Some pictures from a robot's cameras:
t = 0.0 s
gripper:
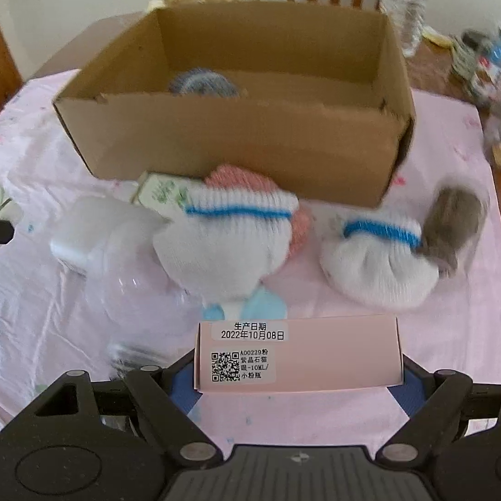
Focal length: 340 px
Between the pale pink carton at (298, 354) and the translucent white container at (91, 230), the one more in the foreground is the pale pink carton.
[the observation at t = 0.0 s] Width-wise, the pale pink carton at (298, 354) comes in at 1.0 in.
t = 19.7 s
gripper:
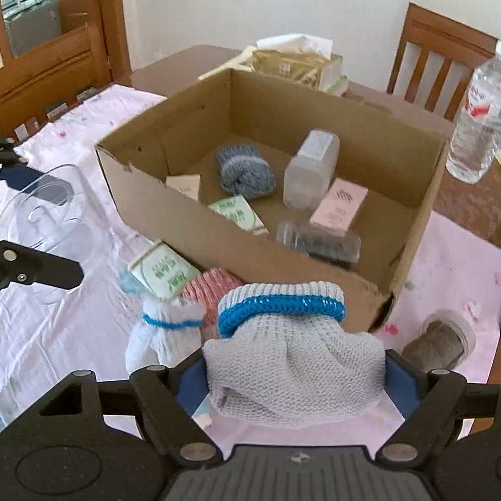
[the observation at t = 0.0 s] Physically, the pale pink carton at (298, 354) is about 2.9 in in length.
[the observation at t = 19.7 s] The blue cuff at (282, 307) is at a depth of 5.3 in.
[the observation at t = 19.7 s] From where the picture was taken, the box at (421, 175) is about 14.2 in away.
